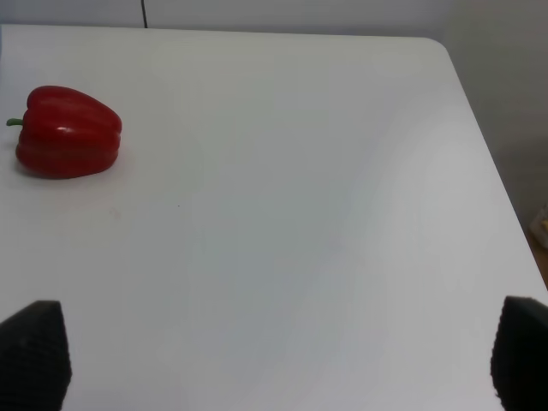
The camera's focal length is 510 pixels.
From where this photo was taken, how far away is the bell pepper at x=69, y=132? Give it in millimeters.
455 mm.
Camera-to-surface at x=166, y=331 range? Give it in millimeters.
That's 405 mm.
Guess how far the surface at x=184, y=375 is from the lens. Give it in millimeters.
Approximately 384 mm.
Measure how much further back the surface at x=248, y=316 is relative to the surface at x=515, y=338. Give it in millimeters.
304 mm behind.
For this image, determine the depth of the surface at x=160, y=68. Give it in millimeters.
I'd say 619 mm.
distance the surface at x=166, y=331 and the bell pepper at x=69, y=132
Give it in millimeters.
Straight line: 195 mm.
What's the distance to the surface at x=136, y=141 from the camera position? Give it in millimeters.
It's 537 mm away.
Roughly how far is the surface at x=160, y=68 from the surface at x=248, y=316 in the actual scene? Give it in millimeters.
It comes to 345 mm.
